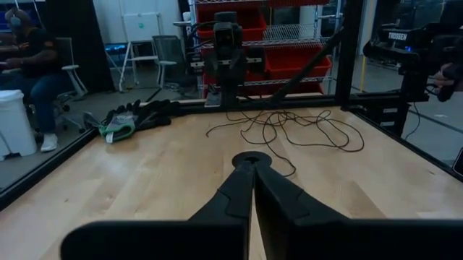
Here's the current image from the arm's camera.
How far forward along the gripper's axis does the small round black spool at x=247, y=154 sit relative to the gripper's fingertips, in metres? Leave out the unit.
0.295
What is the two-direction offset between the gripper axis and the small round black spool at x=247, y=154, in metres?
right 0.014, down 0.132
